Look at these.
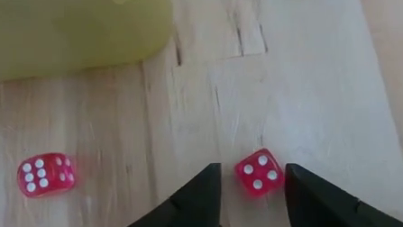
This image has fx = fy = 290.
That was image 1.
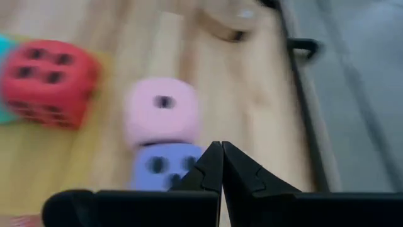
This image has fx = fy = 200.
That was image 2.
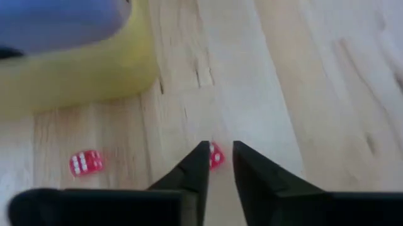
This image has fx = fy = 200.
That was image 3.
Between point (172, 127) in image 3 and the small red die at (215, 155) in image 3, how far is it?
It comes to 34mm.
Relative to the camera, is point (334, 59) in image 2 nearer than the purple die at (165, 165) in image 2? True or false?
False.
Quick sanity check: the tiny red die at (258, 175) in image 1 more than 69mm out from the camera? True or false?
True.
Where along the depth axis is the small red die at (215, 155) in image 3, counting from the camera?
127mm, roughly.
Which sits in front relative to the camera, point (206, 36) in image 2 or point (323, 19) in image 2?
Point (206, 36) in image 2 is closest.
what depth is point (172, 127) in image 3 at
It's 138mm away.
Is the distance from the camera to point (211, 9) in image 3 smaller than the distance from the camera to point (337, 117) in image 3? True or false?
False.
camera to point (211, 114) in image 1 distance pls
Close to 118mm.
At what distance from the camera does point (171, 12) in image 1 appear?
Close to 123mm.
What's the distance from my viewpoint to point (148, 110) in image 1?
122mm.
